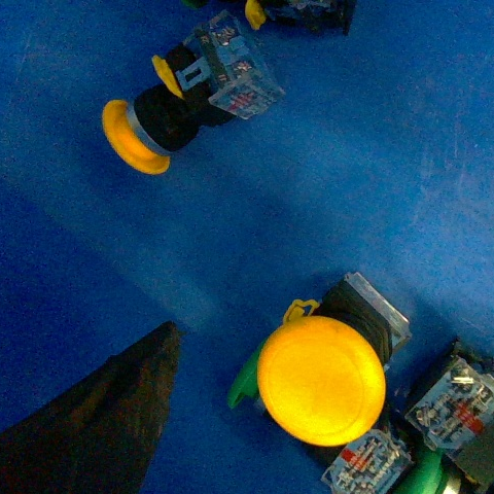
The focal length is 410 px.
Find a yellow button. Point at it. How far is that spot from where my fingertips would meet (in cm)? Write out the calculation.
Where the fingertips would meet: pixel (345, 339), depth ≈ 10.2 cm
Yellow button: pixel (320, 371), depth ≈ 10.9 cm
Ahead = object depth - fingertip depth = 10.9 - 10.2 = 0.7 cm
Right of the fingertips ≈ -0.6 cm
Down from the fingertips ≈ 1.0 cm
Straight-line distance = √(ahead² + right² + down²) = √(0.7² + (-0.6)² + 1.0²) = 1.4 cm
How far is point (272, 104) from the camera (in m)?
0.189
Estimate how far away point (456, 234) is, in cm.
16.5
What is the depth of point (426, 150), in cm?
16.6
